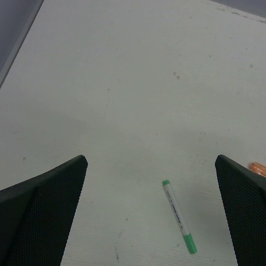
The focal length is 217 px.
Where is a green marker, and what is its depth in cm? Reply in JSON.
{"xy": [179, 217], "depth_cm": 35.6}
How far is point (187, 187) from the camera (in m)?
0.378
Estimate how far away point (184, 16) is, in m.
0.497
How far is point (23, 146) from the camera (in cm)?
34.9
